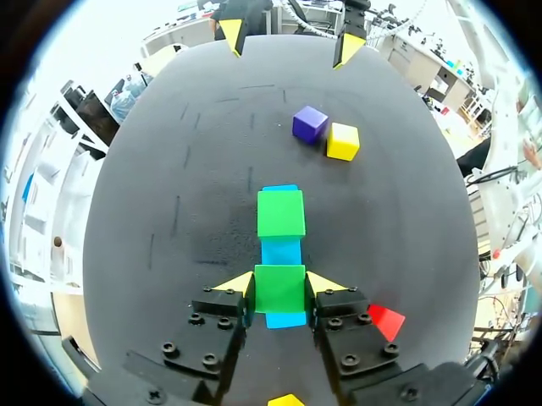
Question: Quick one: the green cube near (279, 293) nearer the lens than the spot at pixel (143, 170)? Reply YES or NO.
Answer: YES

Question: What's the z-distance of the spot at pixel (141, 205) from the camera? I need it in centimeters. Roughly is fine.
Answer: Roughly 18 cm.

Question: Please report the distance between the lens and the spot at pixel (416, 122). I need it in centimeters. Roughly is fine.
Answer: Roughly 23 cm from the viewpoint.

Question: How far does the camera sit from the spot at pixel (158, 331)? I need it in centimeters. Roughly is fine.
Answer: Roughly 13 cm from the viewpoint.

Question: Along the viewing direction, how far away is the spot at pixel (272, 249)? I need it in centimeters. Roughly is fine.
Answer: The spot at pixel (272, 249) sits about 13 cm away.

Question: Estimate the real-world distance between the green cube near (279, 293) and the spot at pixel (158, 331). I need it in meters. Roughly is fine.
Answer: About 0.17 m apart.

